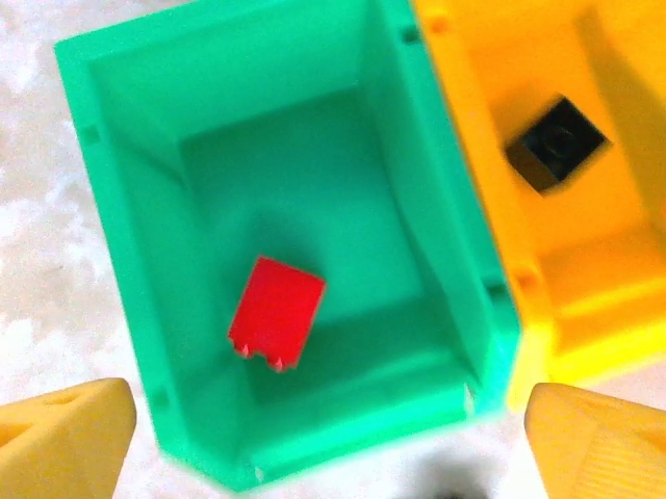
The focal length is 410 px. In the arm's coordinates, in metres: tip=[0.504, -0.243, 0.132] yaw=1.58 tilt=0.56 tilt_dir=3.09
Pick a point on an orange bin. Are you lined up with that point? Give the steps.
Orange bin: at (489, 156)
Where the gripper would land: (320, 345)
Gap right in the image ~ 0.053 m
Gap up in the image ~ 0.069 m
Image right, in the arm's axes = (cos(yaw), sin(yaw)) = (cos(1.58), sin(1.58)) = (-0.009, 1.000)
Image up, in the arm's axes = (-sin(yaw), cos(yaw)) = (-1.000, -0.009)
Move = gap right * image right + gap up * image up = 0.053 * (-0.009, 1.000) + 0.069 * (-1.000, -0.009) = (-0.069, 0.052) m
Target = tip + move = (0.504, -0.243) + (-0.069, 0.052) = (0.435, -0.191) m
Distance to move = sqrt((-0.069)**2 + 0.052**2) = 0.086 m
Lined up (within 0.02 m)? 0.086 >= 0.02, so no
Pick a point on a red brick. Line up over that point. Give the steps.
Red brick: at (276, 313)
Where the gripper would land: (320, 345)
Gap right in the image ~ -0.020 m
Gap up in the image ~ 0.016 m
Image right, in the arm's axes = (cos(yaw), sin(yaw)) = (cos(1.58), sin(1.58)) = (-0.009, 1.000)
Image up, in the arm's axes = (-sin(yaw), cos(yaw)) = (-1.000, -0.009)
Move = gap right * image right + gap up * image up = -0.020 * (-0.009, 1.000) + 0.016 * (-1.000, -0.009) = (-0.016, -0.020) m
Target = tip + move = (0.504, -0.243) + (-0.016, -0.020) = (0.488, -0.263) m
Distance to move = sqrt((-0.016)**2 + (-0.020)**2) = 0.026 m
Already lined up (within 0.02 m)? 0.026 >= 0.02, so no
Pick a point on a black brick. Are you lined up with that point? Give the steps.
Black brick: at (557, 143)
Where the gripper would land: (320, 345)
Gap right in the image ~ 0.107 m
Gap up in the image ~ 0.093 m
Image right, in the arm's axes = (cos(yaw), sin(yaw)) = (cos(1.58), sin(1.58)) = (-0.009, 1.000)
Image up, in the arm's axes = (-sin(yaw), cos(yaw)) = (-1.000, -0.009)
Move = gap right * image right + gap up * image up = 0.107 * (-0.009, 1.000) + 0.093 * (-1.000, -0.009) = (-0.094, 0.106) m
Target = tip + move = (0.504, -0.243) + (-0.094, 0.106) = (0.410, -0.137) m
Distance to move = sqrt((-0.094)**2 + 0.106**2) = 0.142 m
Lined up (within 0.02 m)? 0.142 >= 0.02, so no
